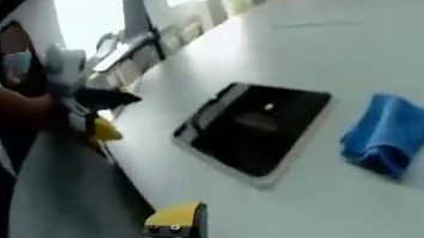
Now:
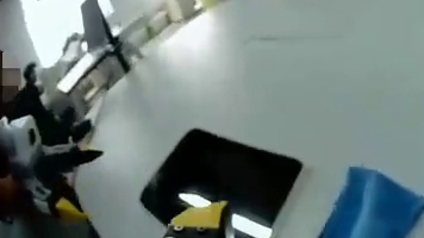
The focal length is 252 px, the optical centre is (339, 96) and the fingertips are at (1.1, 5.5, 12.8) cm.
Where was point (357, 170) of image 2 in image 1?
[380, 96]
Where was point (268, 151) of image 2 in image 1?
[300, 90]
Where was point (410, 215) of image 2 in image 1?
out of view
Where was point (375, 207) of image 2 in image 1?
[394, 115]
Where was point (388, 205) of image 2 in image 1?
[406, 116]
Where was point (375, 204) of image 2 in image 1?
[394, 113]
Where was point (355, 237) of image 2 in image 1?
[376, 133]
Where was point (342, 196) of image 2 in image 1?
[364, 113]
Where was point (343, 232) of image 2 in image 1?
[364, 133]
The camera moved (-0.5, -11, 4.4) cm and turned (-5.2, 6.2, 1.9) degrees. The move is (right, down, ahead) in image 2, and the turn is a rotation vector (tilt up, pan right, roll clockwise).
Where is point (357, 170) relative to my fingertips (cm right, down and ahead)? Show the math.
Match in image 1: (380, 96)
Lens distortion: small
Corrected for the turn = (380, 96) rotated by (5.2, -6.2, -1.9) degrees = (352, 72)
Parallax in y = 72 - 170 = -98 px
Pixels from centre = 72 - 96 = -24 px
Depth = (focal length × move down - pixels from centre × move ahead) / parallax = (252 × (-11) - (-24) × 4.4) / (-98) = (-2772 - (-105.6)) / (-98) = -2666.4 / (-98) = 27.2 cm
Right of the camera ≈ 2.0 cm
Down from the camera ≈ 8.3 cm
From the fingertips = (right, down, depth) - fingertips = (2.0, 8.3, 27.2) - (1.1, 5.5, 12.8) = (0.9, 2.8, 14.4) cm
Between the fingers? no
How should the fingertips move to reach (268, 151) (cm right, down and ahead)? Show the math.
Match in image 1: (300, 90)
Lens distortion: small
Corrected for the turn = (300, 90) rotated by (5.2, -6.2, -1.9) degrees = (271, 68)
Parallax in y = 68 - 151 = -83 px
Pixels from centre = 68 - 96 = -28 px
Depth = (focal length × move down - pixels from centre × move ahead) / parallax = (252 × (-11) - (-28) × 4.4) / (-83) = (-2772 - (-123.2)) / (-83) = -2648.8 / (-83) = 31.9 cm
Right of the camera ≈ -9.4 cm
Down from the camera ≈ 7.4 cm
From the fingertips = (right, down, depth) - fingertips = (-9.4, 7.4, 31.9) - (1.1, 5.5, 12.8) = (-10.5, 1.9, 19.1) cm
Between the fingers? no
